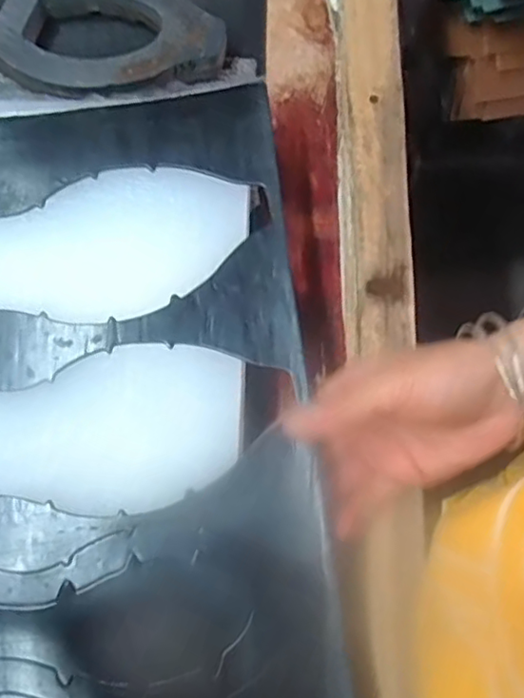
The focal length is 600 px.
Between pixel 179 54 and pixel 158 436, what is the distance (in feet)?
0.810

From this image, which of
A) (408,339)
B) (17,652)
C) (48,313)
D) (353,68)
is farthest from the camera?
(353,68)

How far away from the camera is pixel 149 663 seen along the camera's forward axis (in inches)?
10.76

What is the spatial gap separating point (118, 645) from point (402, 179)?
1.022ft

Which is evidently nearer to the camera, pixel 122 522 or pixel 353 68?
pixel 122 522

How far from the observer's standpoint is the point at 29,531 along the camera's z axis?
28.5 centimetres

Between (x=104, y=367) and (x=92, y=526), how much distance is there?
0.083 meters

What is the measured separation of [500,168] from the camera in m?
1.118

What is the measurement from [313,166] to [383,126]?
0.158 feet

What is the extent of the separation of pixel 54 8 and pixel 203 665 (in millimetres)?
430

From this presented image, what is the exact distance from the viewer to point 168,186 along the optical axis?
346 mm

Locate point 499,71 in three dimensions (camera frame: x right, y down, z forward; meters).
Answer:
(0.301, -0.350, 0.829)

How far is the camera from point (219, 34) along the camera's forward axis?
1.326 feet

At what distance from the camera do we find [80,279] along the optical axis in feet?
1.076

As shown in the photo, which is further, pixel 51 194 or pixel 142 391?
pixel 51 194

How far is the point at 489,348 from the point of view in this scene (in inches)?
11.05

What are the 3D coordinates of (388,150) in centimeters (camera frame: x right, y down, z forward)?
(7.7, -12.1, 39.1)

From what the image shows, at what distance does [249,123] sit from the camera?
34.9cm

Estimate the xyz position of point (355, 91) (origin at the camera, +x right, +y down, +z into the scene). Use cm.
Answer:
(5.8, -16.3, 40.8)

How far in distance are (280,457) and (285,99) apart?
257mm

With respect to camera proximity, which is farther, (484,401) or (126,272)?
(126,272)

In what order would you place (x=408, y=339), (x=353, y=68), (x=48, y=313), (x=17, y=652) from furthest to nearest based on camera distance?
(x=353, y=68) → (x=408, y=339) → (x=48, y=313) → (x=17, y=652)

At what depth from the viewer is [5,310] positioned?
1.051 feet
